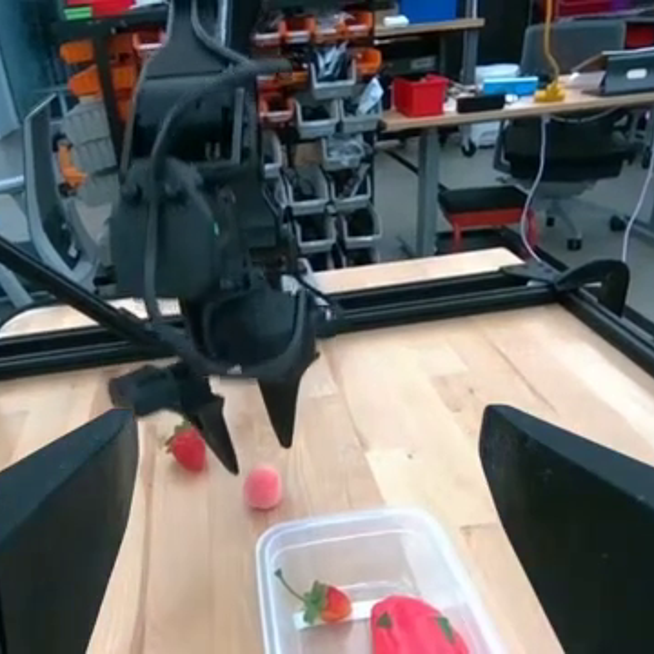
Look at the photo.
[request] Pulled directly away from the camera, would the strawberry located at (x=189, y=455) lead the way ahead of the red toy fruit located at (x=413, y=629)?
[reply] yes
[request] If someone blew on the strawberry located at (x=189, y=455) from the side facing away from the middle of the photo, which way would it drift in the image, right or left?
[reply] right
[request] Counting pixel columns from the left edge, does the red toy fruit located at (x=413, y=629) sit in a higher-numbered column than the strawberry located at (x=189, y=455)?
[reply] yes
